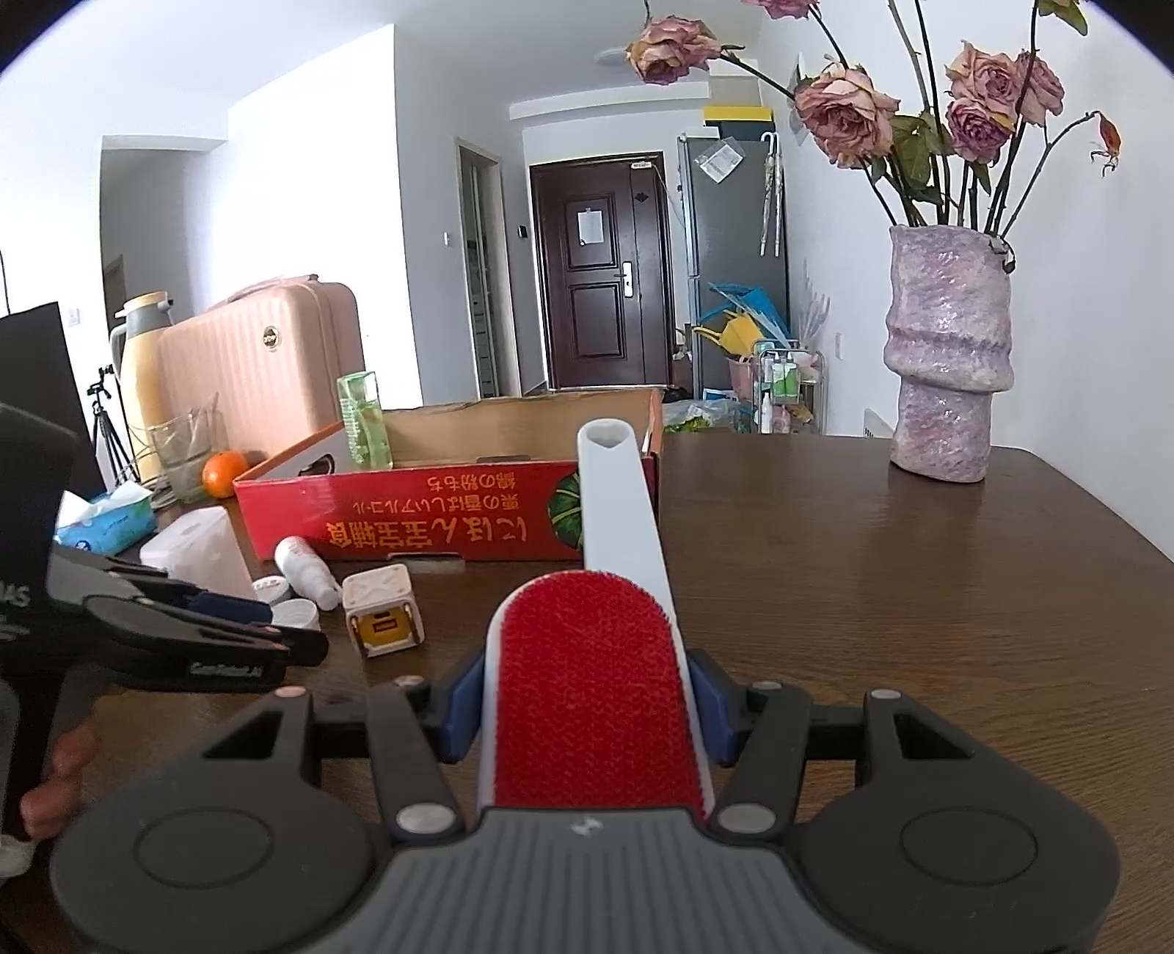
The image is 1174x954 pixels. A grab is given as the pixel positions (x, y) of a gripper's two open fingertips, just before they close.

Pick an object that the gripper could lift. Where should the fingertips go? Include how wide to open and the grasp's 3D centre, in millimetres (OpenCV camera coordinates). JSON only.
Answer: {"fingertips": [[337, 637], [437, 611]], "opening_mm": 61, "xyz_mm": [-115, 54, 294]}

